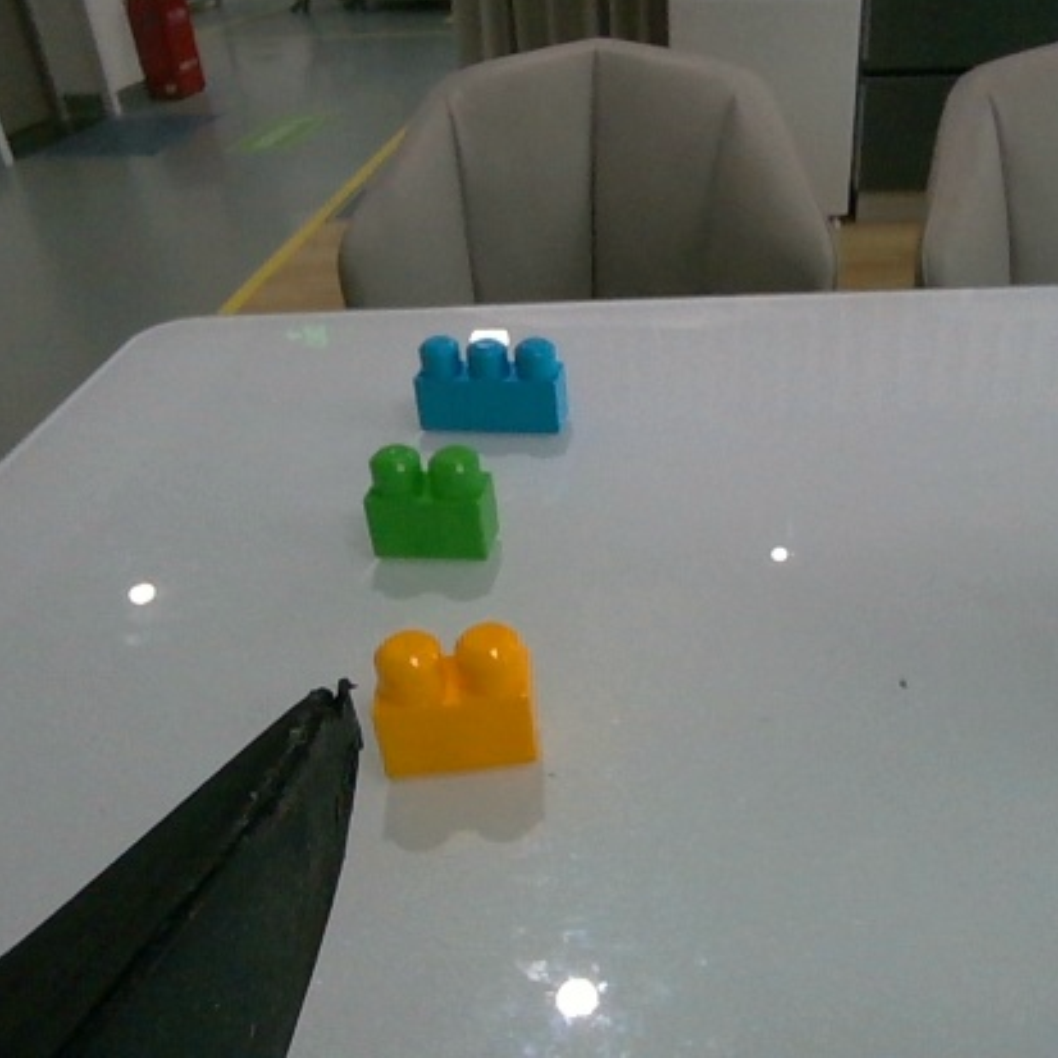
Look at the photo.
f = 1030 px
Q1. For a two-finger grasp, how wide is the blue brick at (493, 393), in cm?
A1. 5.9 centimeters, roughly.

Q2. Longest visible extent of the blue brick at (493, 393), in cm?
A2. Roughly 9.8 centimeters.

